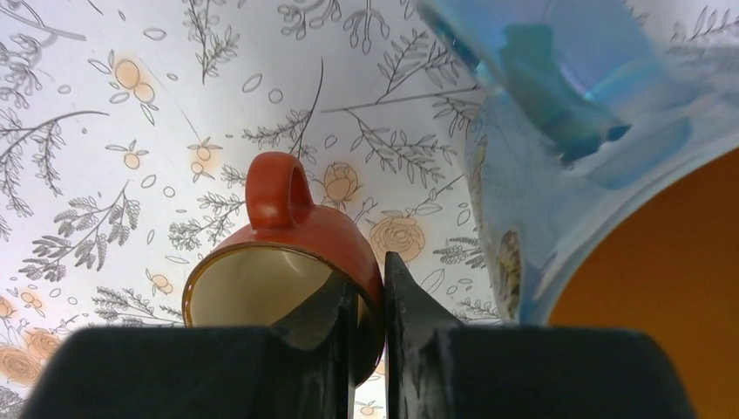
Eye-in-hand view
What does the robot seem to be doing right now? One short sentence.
It seems to be grasping or releasing a mug by its rim.

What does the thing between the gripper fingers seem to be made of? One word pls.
Ceramic

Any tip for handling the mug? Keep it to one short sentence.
Grip it gently but firmly so it doesn't slip or chip.

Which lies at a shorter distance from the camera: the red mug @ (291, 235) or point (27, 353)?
red mug @ (291, 235)

